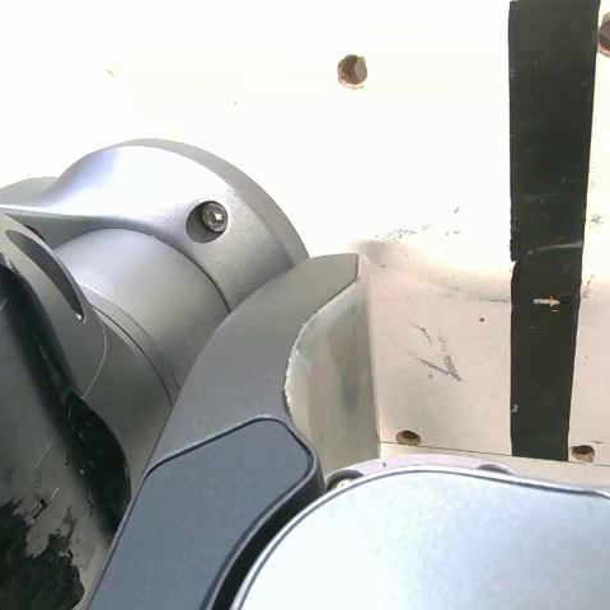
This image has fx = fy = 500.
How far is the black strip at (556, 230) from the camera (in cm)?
13.9
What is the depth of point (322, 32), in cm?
13.1
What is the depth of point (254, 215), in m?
0.153
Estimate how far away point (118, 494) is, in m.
0.119
